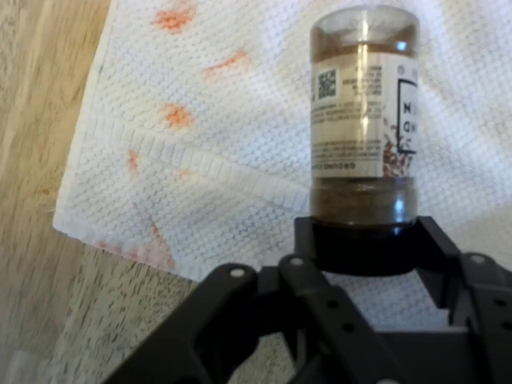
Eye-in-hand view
- Give me the depth of the towel.
A. 39.7 cm
B. 22.4 cm
- B
- how wide would u say the label is
A. 2.0 cm
B. 4.4 cm
- B
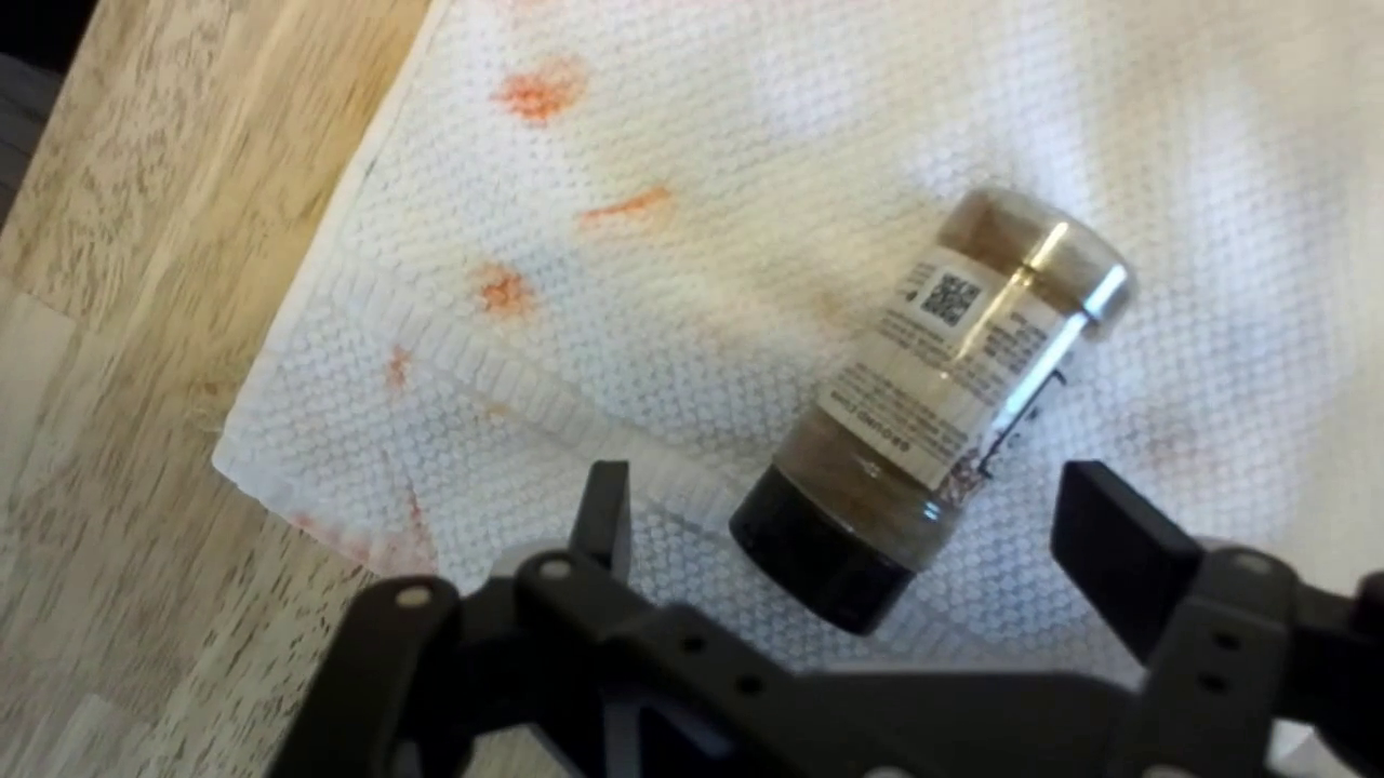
- Give me the depth of the label.
A. 17.1 cm
B. 8.1 cm
- A
- how wide would u say the spice shaker is
A. 7.0 cm
B. 4.1 cm
C. 1.4 cm
D. 2.4 cm
- B
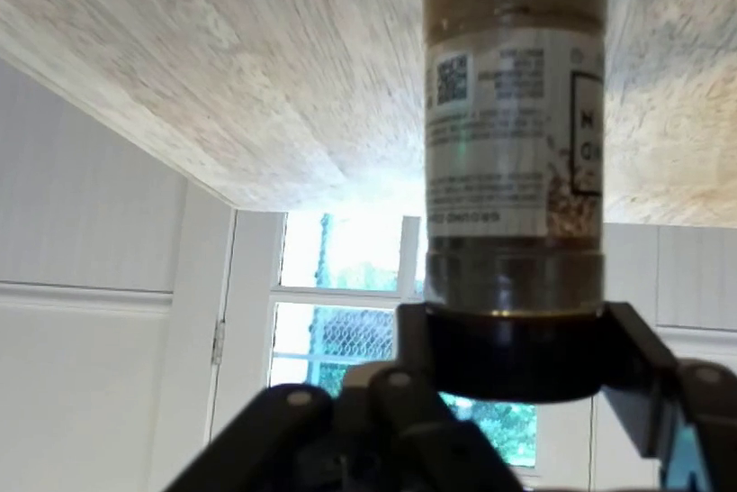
- Give me the depth of the label.
A. 24.7 cm
B. 14.7 cm
C. 41.7 cm
- B
